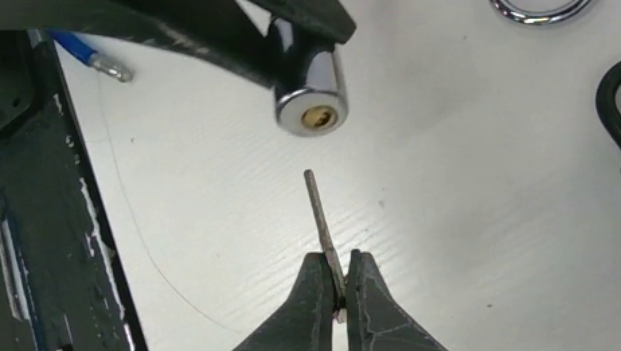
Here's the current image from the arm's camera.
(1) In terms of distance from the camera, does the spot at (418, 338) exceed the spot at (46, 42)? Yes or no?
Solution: No
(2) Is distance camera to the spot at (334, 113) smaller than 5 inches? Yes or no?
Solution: No
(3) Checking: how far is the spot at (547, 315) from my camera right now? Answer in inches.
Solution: 9.4
